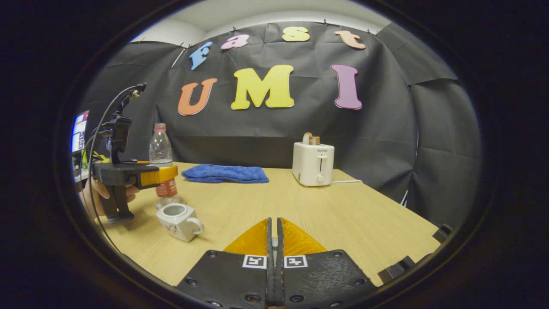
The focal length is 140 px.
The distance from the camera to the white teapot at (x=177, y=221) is 0.142m.
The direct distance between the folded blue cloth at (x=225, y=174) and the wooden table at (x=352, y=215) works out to 0.483m.
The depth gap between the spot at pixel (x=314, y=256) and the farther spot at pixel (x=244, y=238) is 0.030m.
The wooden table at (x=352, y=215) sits 0.277m from the camera.
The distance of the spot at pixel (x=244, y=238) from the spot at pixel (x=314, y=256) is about 0.058m.
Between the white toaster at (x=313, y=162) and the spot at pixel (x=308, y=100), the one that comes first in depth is the white toaster at (x=313, y=162).
